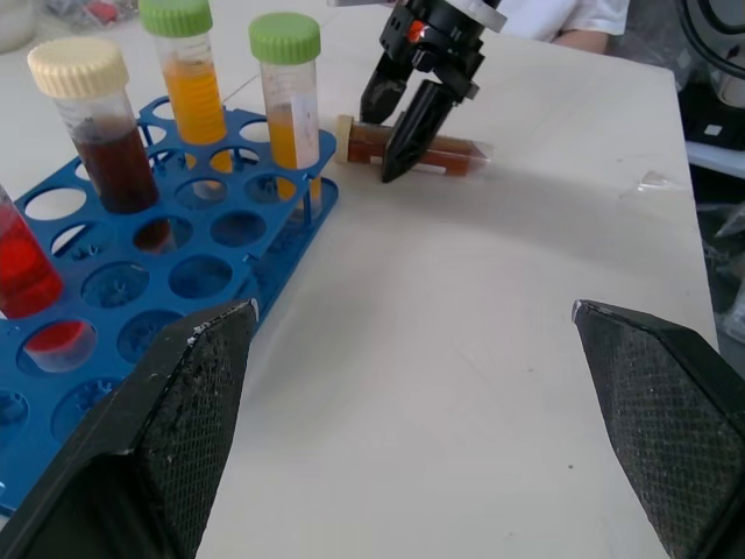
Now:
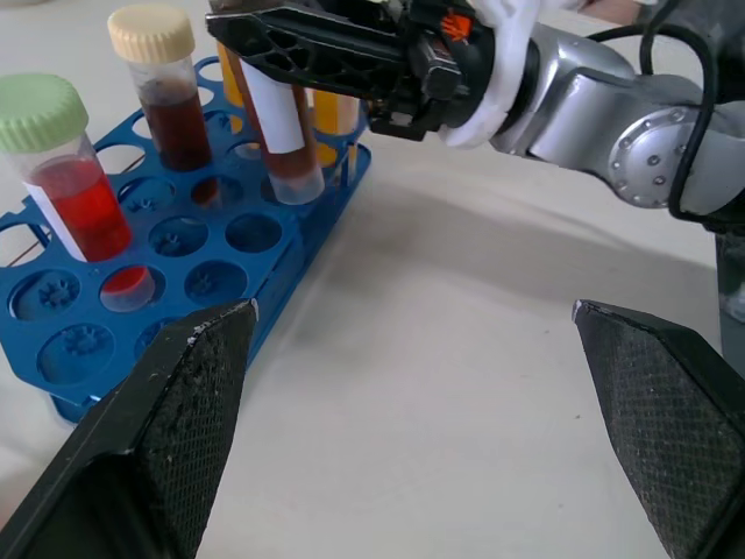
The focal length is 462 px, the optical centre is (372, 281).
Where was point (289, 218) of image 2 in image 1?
[241, 259]
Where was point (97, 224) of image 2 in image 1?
[16, 276]
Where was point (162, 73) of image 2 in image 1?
[92, 109]
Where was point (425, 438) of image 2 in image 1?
[402, 503]
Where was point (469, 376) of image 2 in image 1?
[450, 426]
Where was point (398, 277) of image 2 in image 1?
[368, 318]
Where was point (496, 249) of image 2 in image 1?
[474, 282]
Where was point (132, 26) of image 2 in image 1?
[54, 58]
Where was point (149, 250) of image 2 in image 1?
[81, 303]
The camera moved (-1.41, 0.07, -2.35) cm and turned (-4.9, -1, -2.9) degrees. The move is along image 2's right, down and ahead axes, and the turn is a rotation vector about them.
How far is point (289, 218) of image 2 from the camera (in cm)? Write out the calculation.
In image 1: (241, 259)
Lens distortion: small
Corrected for the turn = (241, 259) rotated by (4.9, 1, 2.9) degrees = (251, 213)
Shift in x = 251 - 289 = -38 px
Pixels from centre = 251 - 372 = -121 px
Depth = (focal length * move right - pixels from centre * move ahead) / shift = (462 * (-1.41) - (-121) * (-2.35)) / (-38) = (-651.42 - 284.35) / (-38) = -935.77 / (-38) = 24.6 cm
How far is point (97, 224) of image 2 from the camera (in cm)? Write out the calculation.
In image 1: (16, 276)
Lens distortion: small
Corrected for the turn = (16, 276) rotated by (4.9, 1, 2.9) degrees = (28, 219)
Shift in x = 28 - 97 = -69 px
Pixels from centre = 28 - 372 = -344 px
Depth = (focal length * move right - pixels from centre * move ahead) / shift = (462 * (-1.41) - (-344) * (-2.35)) / (-69) = (-651.42 - 808.4) / (-69) = -1459.82 / (-69) = 21.2 cm
